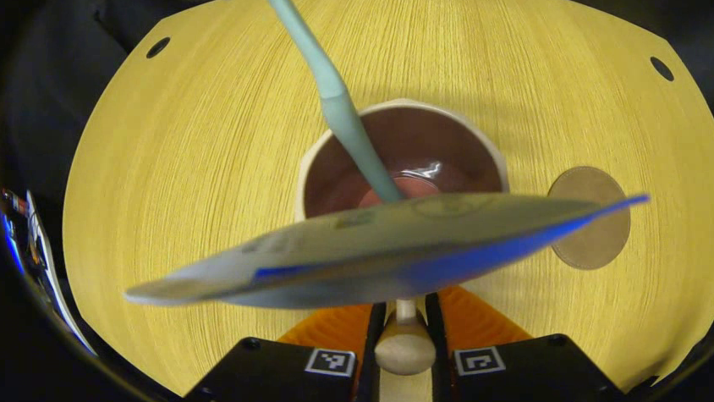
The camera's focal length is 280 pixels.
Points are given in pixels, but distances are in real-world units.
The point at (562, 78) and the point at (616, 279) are 21 cm apart.
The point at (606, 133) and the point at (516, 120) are 9 cm apart.
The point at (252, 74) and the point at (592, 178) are 32 cm apart.
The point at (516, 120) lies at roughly 17 cm from the camera.
